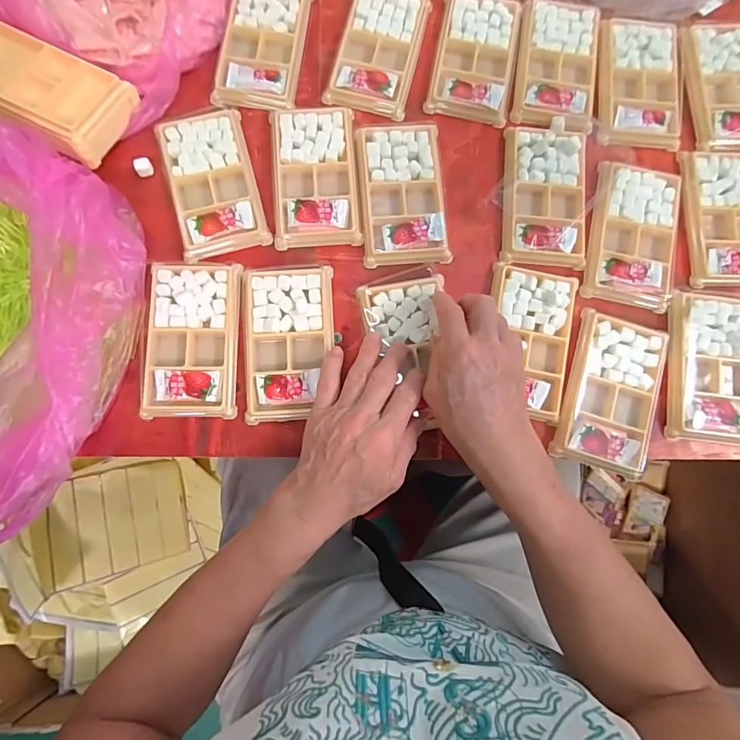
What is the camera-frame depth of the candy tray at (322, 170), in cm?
40.8
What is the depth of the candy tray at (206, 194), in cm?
40.3
